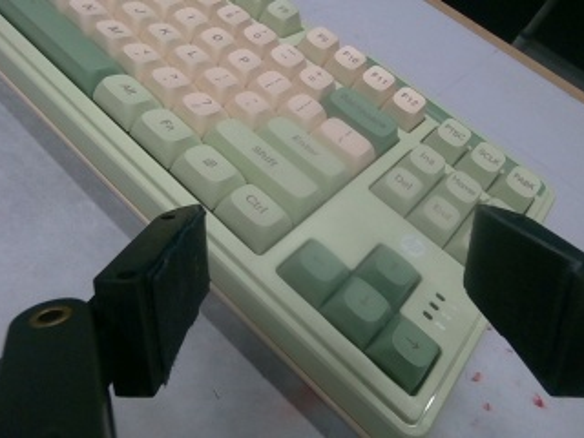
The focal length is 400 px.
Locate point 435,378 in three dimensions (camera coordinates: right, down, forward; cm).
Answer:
(4.5, 5.0, 12.3)

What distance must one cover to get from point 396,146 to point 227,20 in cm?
10.5

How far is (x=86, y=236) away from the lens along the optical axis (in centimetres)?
14.5

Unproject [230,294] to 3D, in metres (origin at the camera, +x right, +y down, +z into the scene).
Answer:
(-0.020, 0.026, 0.135)

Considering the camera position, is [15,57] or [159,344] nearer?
[159,344]

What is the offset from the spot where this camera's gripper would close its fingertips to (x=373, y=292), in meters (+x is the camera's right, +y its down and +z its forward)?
(0.013, 0.017, 0.015)

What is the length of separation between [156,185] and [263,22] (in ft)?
0.402

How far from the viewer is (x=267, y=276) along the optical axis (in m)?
0.130

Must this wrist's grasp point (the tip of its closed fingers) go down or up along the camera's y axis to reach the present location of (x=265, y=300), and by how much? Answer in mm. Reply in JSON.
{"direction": "down", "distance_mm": 19}

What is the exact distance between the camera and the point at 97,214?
0.496ft

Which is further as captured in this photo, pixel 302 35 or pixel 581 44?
pixel 581 44

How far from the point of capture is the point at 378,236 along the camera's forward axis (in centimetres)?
15.1

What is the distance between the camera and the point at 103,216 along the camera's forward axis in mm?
151

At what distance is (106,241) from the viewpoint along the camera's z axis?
0.146 meters

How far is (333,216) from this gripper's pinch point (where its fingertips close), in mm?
39

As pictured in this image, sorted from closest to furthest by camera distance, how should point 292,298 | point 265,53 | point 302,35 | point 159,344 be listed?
point 159,344
point 292,298
point 265,53
point 302,35

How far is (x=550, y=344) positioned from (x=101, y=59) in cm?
17.7

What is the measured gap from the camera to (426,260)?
149 mm

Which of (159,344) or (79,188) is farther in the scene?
(79,188)

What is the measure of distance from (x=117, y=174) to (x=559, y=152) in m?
0.298

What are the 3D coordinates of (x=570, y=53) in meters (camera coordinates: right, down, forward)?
(0.955, -0.567, 1.317)

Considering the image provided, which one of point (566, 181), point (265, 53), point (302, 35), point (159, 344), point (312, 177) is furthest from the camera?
point (566, 181)

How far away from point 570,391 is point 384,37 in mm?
309

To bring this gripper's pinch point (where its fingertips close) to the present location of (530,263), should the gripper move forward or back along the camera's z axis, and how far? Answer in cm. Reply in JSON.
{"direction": "back", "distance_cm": 3.7}

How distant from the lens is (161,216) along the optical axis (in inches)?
3.57

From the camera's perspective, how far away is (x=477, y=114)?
0.285m
